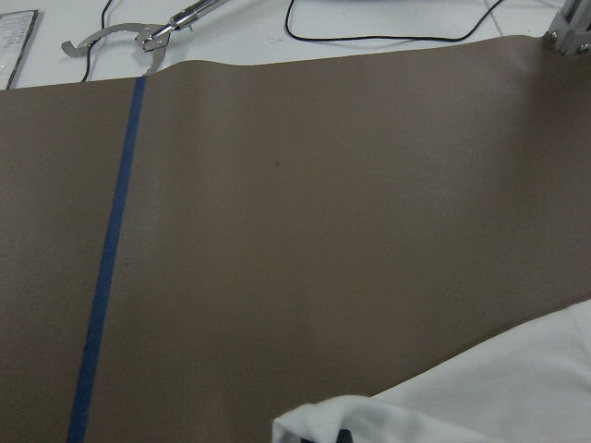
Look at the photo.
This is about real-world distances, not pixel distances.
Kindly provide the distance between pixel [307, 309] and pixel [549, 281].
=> 0.154m
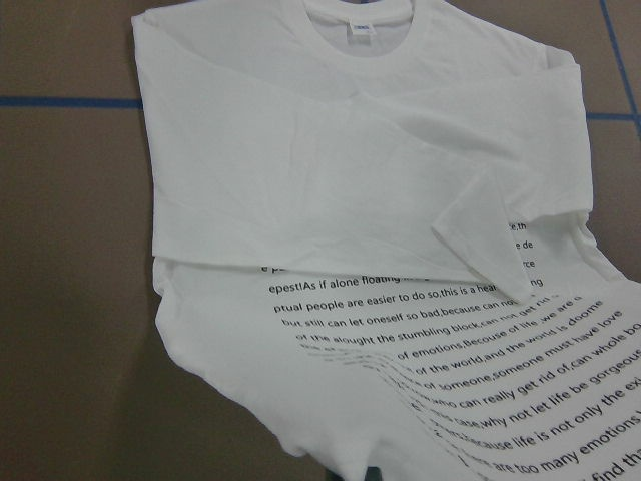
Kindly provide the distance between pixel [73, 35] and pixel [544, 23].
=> 0.596m
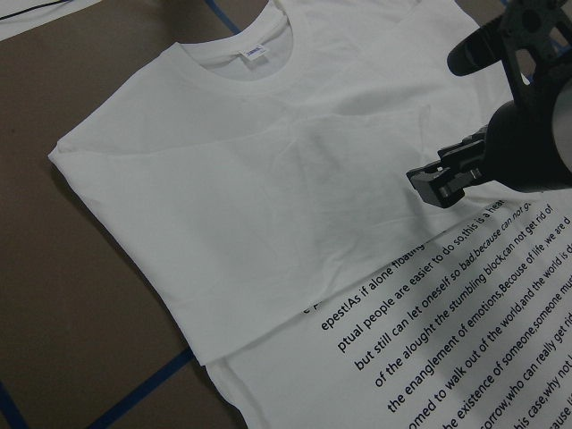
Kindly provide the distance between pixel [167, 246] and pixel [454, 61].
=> 0.285m
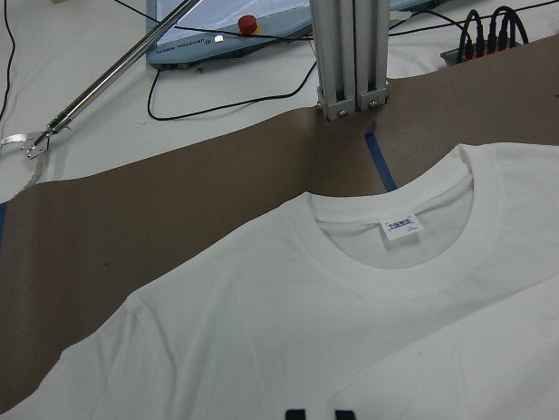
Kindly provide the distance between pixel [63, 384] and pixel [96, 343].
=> 0.038m
